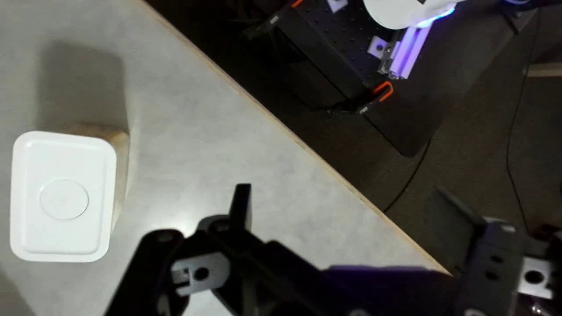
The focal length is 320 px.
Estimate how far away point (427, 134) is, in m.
0.734
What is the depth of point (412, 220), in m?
1.750
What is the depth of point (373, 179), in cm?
160.5
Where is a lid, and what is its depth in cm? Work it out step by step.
Pixel: (63, 163)
Opposite edges: (59, 261), (65, 134)
Apparent span = sqrt((65 - 59)**2 + (261 - 134)**2) = 127 px
Physical span ~ 15.8 cm
Distance from the camera = focal length * physical span / apparent span = 320 * 15.8 / 127 = 39.8 cm
